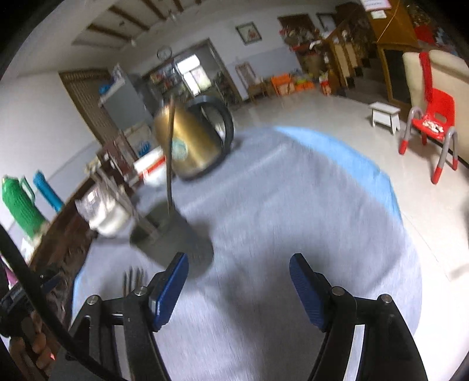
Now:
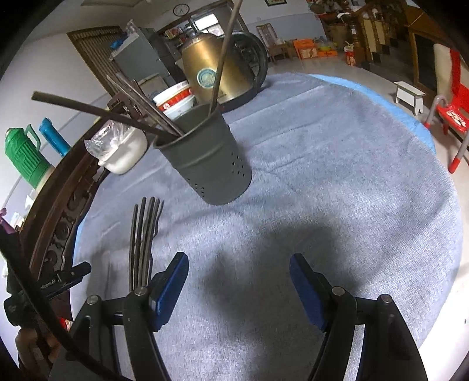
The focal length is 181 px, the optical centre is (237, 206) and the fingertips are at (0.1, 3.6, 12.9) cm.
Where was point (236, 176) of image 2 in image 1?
[196, 260]
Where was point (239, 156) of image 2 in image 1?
[197, 245]
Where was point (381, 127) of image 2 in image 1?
[336, 189]
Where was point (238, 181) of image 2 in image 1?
[199, 264]
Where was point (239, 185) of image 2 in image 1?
[201, 267]
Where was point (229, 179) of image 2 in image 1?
[191, 265]
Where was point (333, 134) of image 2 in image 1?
[288, 205]
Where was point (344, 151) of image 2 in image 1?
[296, 225]
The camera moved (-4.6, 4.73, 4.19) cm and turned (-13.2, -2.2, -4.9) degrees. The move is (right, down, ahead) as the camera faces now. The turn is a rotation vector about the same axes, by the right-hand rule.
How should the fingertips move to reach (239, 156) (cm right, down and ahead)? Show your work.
Match in image 1: (197, 245)
Lens distortion: small
Without the rotation = (197, 245) rotated by (13.2, 2.2, 4.9) degrees = (204, 199)
Shift in y = 199 - 156 = 43 px
Pixels from centre = 199 - 206 = -7 px
Depth = (focal length * move down - pixels from centre * move ahead) / shift = (181 * 4.73 - (-7) * 4.19) / 43 = (856.13 - (-29.33)) / 43 = 885.46 / 43 = 20.6 cm
Right of the camera = (x - centre x) * depth / focal length = (239 - 237) * 20.6 / 181 = 0.2 cm
Down from the camera = (y - centre y) * depth / focal length = (156 - 206) * 20.6 / 181 = -5.7 cm
From the fingertips = (right, down, depth) - fingertips = (0.2, -5.7, 20.6) - (0.1, 3.6, 12.9) = (0.1, -9.3, 7.7) cm
Would closing now pinch that exact spot? no
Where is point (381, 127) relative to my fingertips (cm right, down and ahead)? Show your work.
Match in image 1: (336, 189)
Lens distortion: too large to triangulate
Depth by eye ~ 17.1 cm
Right of the camera ~ 19.9 cm
Down from the camera ~ -11.0 cm
From the fingertips = (right, down, depth) - fingertips = (19.9, -11.0, 17.1) - (0.1, 3.6, 12.9) = (19.8, -14.6, 4.2) cm
Would closing now pinch that exact spot? no
